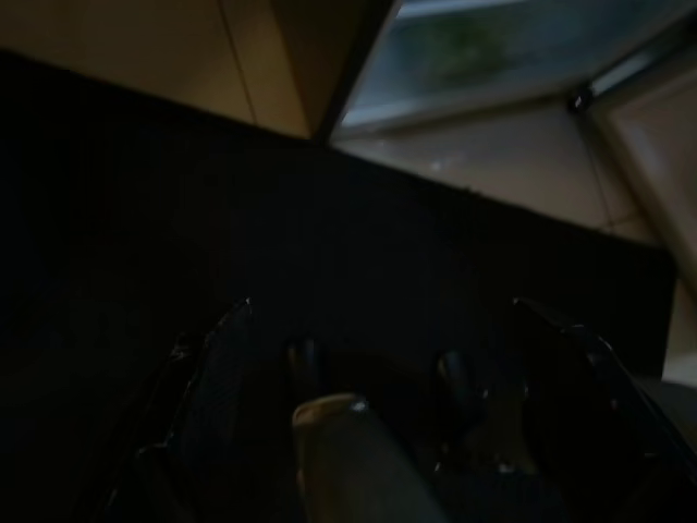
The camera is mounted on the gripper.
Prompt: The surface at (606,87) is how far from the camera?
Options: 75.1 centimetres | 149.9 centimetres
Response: 75.1 centimetres

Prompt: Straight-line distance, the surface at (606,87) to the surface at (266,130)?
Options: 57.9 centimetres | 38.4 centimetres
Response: 57.9 centimetres

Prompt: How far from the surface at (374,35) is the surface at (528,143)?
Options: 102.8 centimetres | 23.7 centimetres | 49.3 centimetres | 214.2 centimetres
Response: 49.3 centimetres

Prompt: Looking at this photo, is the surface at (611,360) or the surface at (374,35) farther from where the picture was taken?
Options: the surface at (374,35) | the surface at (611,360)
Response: the surface at (374,35)

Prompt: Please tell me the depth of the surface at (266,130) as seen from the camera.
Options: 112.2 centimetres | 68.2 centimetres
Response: 68.2 centimetres

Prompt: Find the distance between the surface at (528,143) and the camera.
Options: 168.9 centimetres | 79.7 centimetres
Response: 79.7 centimetres

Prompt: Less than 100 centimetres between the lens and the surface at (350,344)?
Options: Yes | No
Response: Yes

